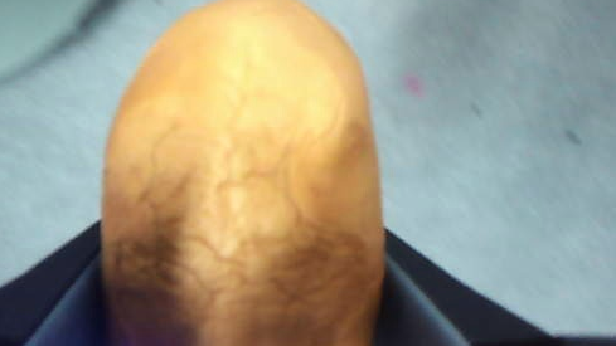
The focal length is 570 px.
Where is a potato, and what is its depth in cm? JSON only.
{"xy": [245, 205], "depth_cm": 8.1}
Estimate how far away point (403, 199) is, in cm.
32.3
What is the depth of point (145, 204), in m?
0.086
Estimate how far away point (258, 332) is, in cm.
8.1
